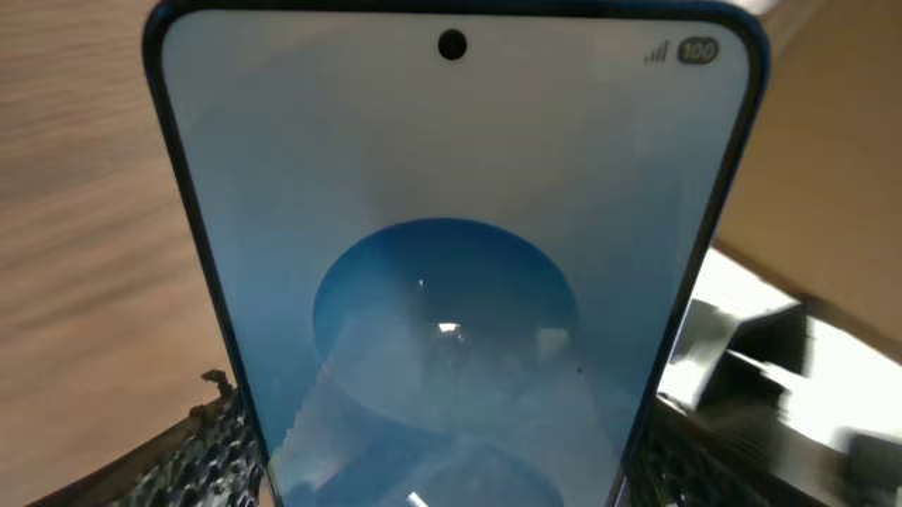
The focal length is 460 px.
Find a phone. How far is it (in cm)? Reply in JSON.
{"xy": [455, 159], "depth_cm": 6.2}
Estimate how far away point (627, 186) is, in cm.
6.3
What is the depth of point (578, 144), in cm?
6.1
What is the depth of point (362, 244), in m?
0.069
